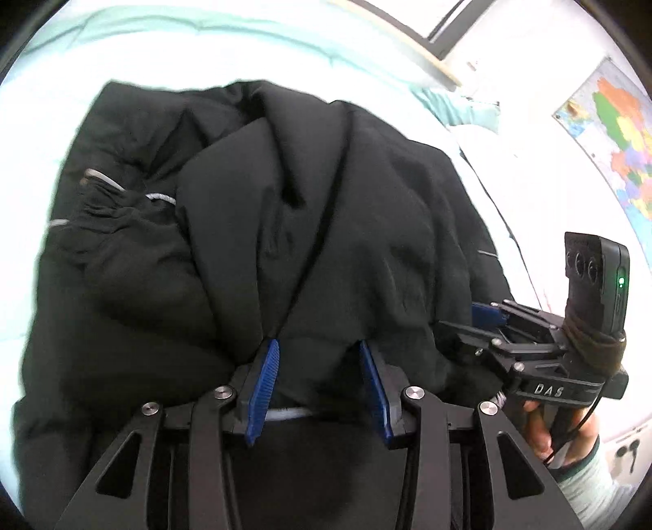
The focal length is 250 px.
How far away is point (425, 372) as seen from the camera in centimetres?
12.6

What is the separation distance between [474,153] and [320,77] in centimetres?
53.3

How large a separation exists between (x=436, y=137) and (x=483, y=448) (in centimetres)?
79.5

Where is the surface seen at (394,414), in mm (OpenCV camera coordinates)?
(24, 45, 72)

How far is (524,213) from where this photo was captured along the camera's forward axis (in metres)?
0.510

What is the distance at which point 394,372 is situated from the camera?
0.094 metres

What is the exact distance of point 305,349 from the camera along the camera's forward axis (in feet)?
0.387

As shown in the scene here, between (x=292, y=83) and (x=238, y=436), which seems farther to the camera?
(x=292, y=83)

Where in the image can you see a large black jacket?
(326, 204)

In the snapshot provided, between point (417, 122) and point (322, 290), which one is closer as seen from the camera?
point (322, 290)

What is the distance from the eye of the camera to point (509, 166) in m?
0.579

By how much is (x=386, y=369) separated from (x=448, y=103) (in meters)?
0.973

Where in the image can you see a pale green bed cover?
[163,54]

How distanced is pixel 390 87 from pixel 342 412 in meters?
0.887

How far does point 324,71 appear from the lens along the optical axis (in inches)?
19.17

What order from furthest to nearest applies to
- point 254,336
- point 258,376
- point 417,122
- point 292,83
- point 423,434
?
point 417,122 > point 292,83 > point 254,336 > point 258,376 > point 423,434

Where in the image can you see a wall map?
[618,135]

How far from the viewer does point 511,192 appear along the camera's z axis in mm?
546

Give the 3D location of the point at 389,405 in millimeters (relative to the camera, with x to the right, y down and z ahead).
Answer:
(23, 43, 75)

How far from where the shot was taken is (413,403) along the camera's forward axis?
7.4cm
